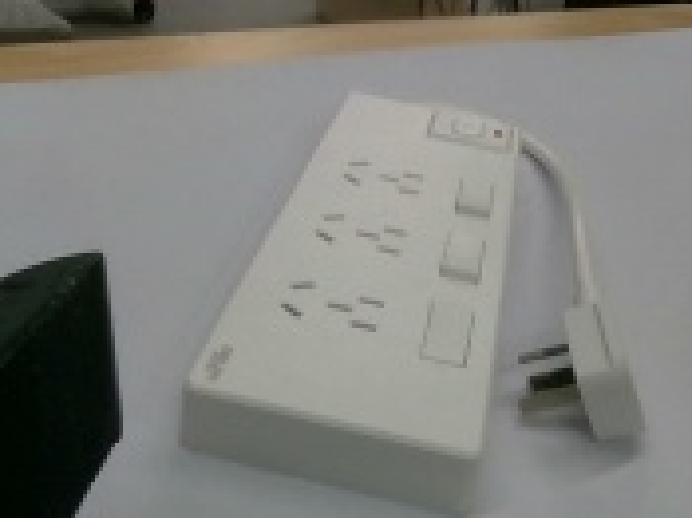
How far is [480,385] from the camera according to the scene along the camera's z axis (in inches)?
10.08

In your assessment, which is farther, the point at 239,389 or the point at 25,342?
the point at 239,389

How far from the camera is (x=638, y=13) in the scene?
2.348 ft

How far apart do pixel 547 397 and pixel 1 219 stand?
0.714ft

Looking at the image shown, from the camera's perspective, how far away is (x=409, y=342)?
0.27m

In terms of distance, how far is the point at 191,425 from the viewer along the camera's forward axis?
0.25m

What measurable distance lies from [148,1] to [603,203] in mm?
1874

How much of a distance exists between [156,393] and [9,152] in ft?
0.54

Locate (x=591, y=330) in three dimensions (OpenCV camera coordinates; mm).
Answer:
(78, 22, 269)

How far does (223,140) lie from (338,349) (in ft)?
0.59

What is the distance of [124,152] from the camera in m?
0.39

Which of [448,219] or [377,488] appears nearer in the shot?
[377,488]

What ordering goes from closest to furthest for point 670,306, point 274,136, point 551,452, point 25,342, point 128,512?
point 25,342
point 128,512
point 551,452
point 670,306
point 274,136

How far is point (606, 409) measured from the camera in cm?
26.1

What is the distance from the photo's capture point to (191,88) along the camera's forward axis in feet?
1.48

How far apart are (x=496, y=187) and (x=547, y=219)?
0.152 ft

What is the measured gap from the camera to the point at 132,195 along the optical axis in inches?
14.36

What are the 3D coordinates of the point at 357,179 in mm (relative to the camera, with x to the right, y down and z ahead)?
(5, -32, 345)

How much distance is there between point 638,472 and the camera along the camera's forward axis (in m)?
0.27

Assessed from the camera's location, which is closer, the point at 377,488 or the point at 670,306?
the point at 377,488

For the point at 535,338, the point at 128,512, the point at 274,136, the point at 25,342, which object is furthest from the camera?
the point at 274,136

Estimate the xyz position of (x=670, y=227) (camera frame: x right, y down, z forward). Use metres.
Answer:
(0.151, -0.015, 0.393)

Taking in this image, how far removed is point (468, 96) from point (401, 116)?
0.346ft
